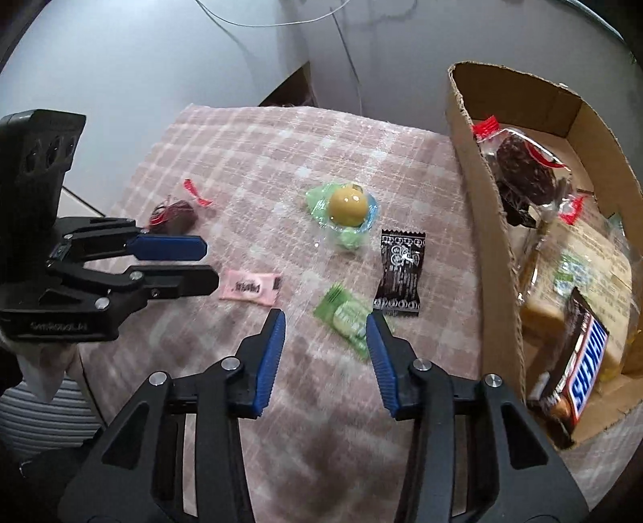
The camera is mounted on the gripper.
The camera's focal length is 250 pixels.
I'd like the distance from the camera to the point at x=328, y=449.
11.6 cm
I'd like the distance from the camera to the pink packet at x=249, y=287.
16.7 cm
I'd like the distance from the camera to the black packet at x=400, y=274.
13.9 cm
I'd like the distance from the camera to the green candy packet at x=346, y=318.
14.3 cm
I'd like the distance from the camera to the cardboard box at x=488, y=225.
10.5 cm
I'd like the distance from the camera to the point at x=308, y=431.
12.3 cm
